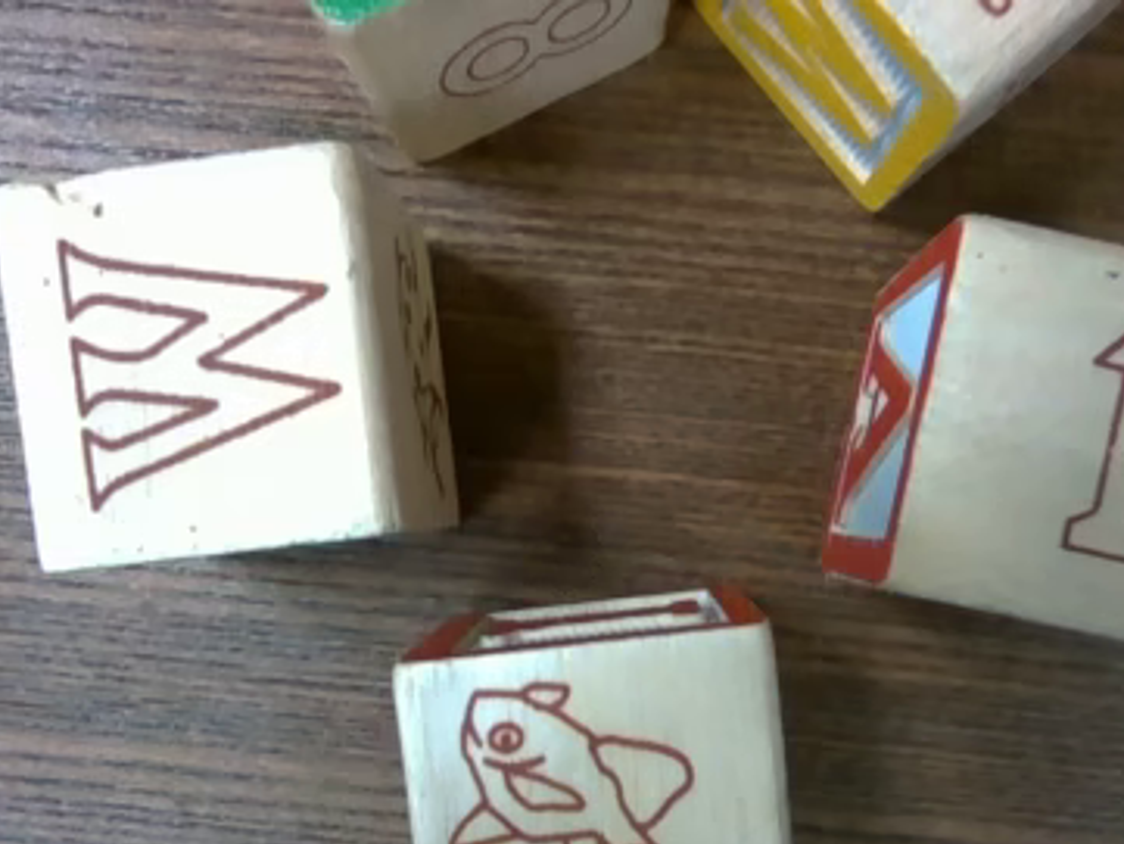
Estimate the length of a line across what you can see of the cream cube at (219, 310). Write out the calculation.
Real size ~ 3.0 cm
Endpoints: (200, 159), (249, 548)
Apparent size = sqrt((249 - 200)**2 + (548 - 159)**2) = 392 px
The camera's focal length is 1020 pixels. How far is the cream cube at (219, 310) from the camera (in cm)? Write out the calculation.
Depth = focal length * real size / apparent size = 1020 * 3.0 / 392 = 7.8 cm
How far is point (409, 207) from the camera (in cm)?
10.7
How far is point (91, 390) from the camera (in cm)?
7.7
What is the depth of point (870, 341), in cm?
10.2
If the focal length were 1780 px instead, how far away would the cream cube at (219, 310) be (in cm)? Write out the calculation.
Depth = focal length * real size / apparent size = 1780 * 3.0 / 392 = 13.6 cm
